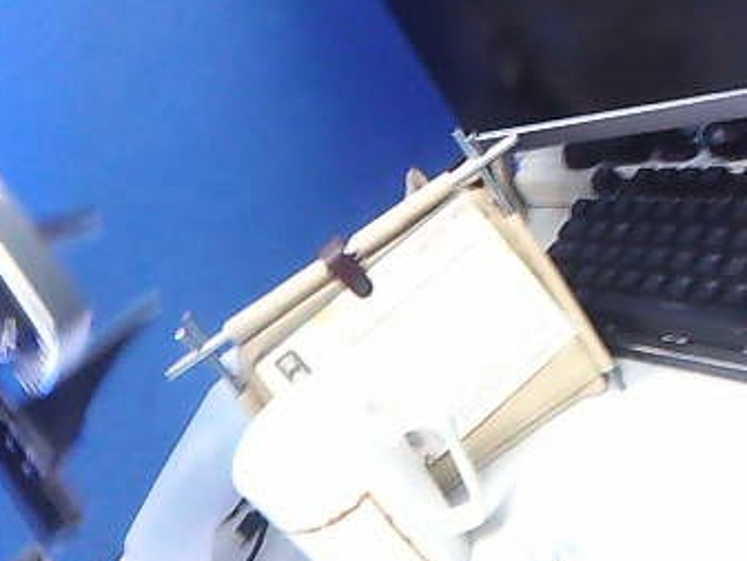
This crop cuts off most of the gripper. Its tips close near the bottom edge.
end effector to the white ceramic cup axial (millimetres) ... 286
